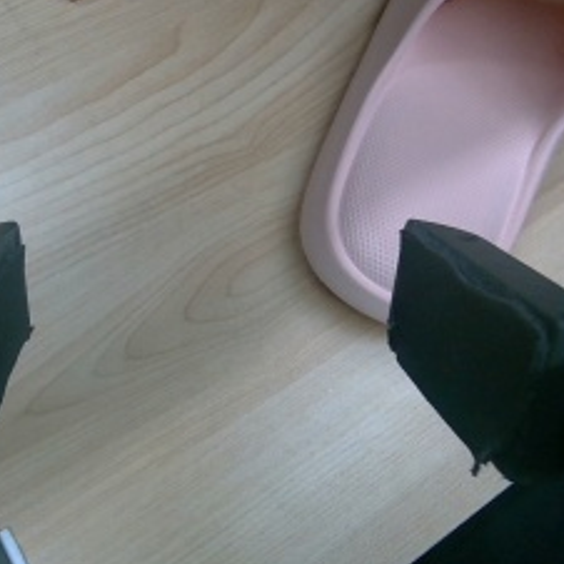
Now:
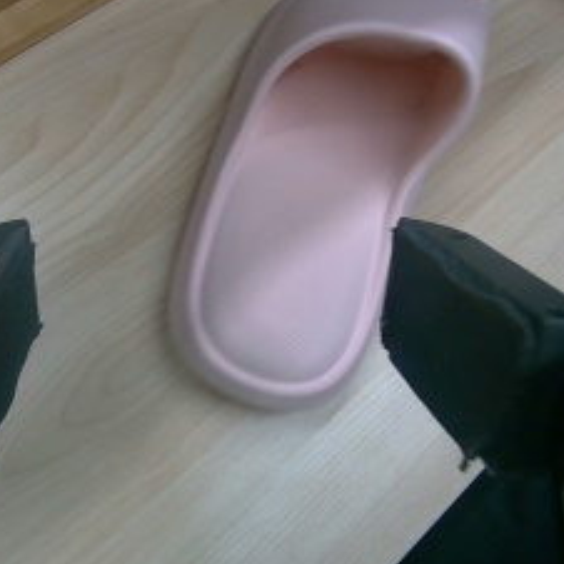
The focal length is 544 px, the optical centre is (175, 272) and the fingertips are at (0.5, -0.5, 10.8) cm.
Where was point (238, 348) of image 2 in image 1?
[373, 260]
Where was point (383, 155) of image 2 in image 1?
[532, 97]
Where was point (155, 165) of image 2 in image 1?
[293, 84]
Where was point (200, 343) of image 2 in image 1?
[333, 256]
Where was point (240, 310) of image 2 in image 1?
[379, 226]
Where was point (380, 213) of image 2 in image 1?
[526, 152]
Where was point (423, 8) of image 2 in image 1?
out of view
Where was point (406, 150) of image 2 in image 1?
[559, 94]
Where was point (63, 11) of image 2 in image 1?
out of view
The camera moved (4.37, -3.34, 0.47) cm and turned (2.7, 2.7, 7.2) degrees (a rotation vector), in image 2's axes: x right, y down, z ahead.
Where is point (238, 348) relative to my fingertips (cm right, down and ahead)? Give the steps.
Match in image 1: (373, 260)
Lens distortion: small
Corrected for the turn = (373, 260) rotated by (-2.7, -2.7, -7.2) degrees = (343, 263)
Disparity in x = 343 - 238 = 105 px
Pixels from centre = 343 - 175 = 168 px
Depth = (focal length · move right - pixels from centre · move ahead) / disparity = (544 · 4.37 - 168 · 0.47) / 105 = (2377.28 - 78.96) / 105 = 2298.32 / 105 = 21.9 cm
Right of the camera = (x - centre x) · depth / focal length = (238 - 175) · 21.9 / 544 = 2.5 cm
Down from the camera = (y - centre y) · depth / focal length = (348 - 272) · 21.9 / 544 = 3.1 cm
From the fingertips = (right, down, depth) - fingertips = (2.5, 3.1, 21.9) - (0.5, -0.5, 10.8) = (2.0, 3.6, 11.1) cm
Would the fingertips close on that exact spot? no
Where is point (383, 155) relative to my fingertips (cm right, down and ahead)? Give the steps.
Match in image 1: (532, 97)
Lens distortion: small
Corrected for the turn = (532, 97) rotated by (-2.7, -2.7, -7.2) degrees = (470, 90)
Disparity in x = 470 - 383 = 87 px
Pixels from centre = 470 - 175 = 295 px
Depth = (focal length · move right - pixels from centre · move ahead) / disparity = (544 · 4.37 - 295 · 0.47) / 87 = (2377.28 - 138.65) / 87 = 2238.63 / 87 = 25.7 cm
Right of the camera = (x - centre x) · depth / focal length = (383 - 175) · 25.7 / 544 = 9.8 cm
Down from the camera = (y - centre y) · depth / focal length = (155 - 272) · 25.7 / 544 = -5.5 cm
From the fingertips = (right, down, depth) - fingertips = (9.8, -5.5, 25.7) - (0.5, -0.5, 10.8) = (9.3, -5.0, 14.9) cm
Would the fingertips close on that exact spot? no
